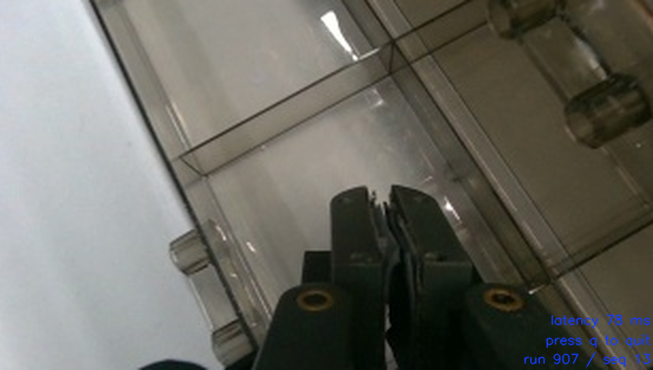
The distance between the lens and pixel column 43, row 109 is 15 cm.
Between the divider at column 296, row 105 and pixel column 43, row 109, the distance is 8 cm.
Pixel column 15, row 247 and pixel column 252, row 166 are 7 cm apart.
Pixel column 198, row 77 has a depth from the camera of 15 cm.
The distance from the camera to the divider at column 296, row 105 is 14 cm.
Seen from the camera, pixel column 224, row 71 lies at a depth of 15 cm.
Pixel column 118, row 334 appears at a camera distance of 13 cm.
